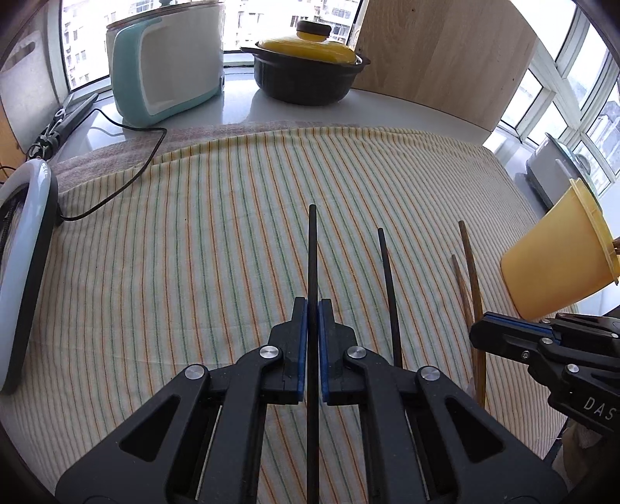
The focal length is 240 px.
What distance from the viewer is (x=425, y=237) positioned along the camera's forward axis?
0.207 meters

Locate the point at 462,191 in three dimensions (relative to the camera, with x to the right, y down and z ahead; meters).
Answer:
(0.202, -0.071, 0.268)

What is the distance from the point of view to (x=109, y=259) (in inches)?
5.17

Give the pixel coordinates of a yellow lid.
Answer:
(306,48)

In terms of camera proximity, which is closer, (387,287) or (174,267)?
(174,267)

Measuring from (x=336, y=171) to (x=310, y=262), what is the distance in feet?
0.366

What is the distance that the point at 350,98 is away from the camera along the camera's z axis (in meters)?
0.348

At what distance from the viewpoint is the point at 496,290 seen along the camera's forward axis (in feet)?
0.638

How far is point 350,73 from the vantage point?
0.849ft

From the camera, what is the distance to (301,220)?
0.185m

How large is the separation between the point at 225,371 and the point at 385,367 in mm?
55

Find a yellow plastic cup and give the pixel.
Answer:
(558, 264)

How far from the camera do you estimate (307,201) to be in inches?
7.74

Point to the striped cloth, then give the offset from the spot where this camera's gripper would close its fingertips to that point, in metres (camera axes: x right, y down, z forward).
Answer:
[213,233], offset (-0.070, -0.043, 0.033)

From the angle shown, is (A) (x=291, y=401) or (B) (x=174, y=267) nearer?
(A) (x=291, y=401)

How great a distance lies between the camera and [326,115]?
29.3 cm

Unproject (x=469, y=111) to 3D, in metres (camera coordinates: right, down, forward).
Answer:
(0.426, -0.359, 0.462)

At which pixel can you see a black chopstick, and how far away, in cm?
[312, 271], 14.7 cm

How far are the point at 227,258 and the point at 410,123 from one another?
37.3 cm

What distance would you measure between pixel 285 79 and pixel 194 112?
0.125 metres

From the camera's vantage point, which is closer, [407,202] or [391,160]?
[407,202]
